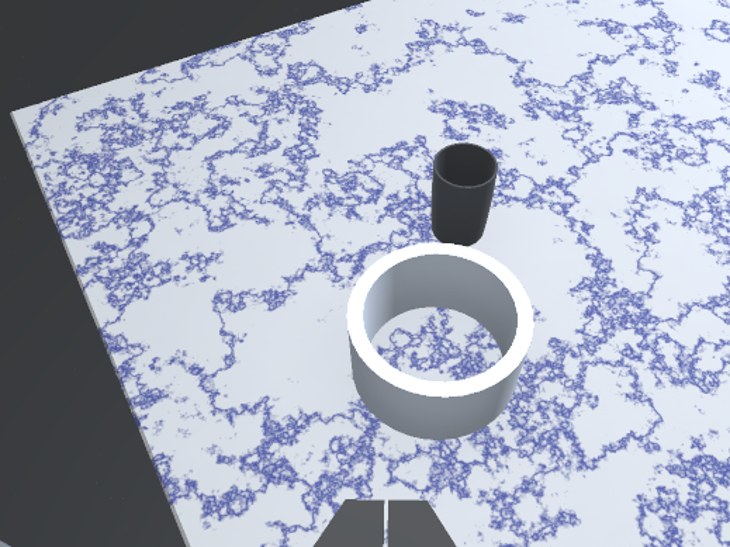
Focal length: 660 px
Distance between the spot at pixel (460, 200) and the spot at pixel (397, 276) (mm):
62 millimeters
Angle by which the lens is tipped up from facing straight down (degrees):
38°
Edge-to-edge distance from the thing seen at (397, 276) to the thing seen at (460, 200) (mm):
37 millimeters
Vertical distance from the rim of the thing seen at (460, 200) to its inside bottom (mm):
44 millimeters
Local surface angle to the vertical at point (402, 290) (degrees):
0°
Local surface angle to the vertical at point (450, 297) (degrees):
0°
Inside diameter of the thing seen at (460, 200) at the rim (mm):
34 millimeters
